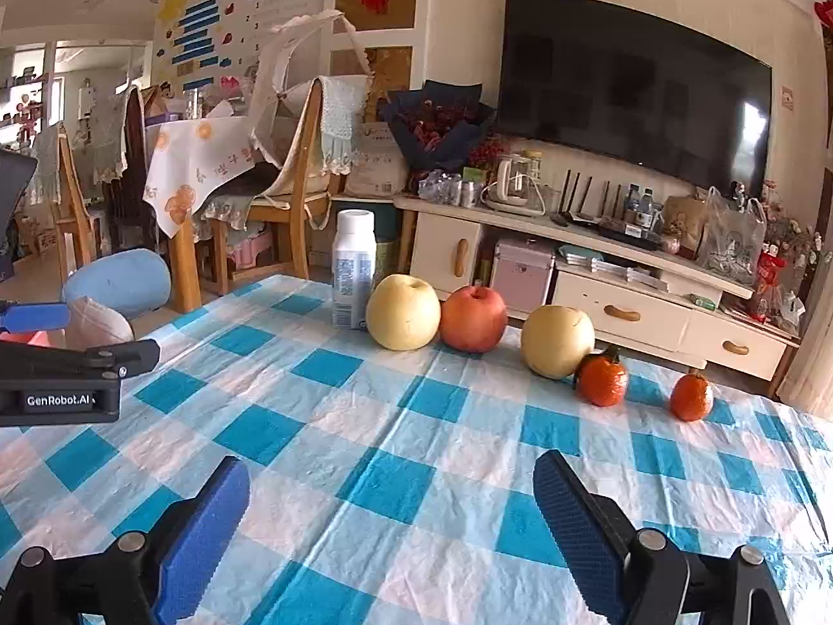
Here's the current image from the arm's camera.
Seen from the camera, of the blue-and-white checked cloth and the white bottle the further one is the white bottle.
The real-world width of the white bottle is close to 4.6 cm.
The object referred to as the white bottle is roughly 13.7 cm long.
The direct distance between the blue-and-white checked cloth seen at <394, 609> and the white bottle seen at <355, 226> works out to 35.5 cm.
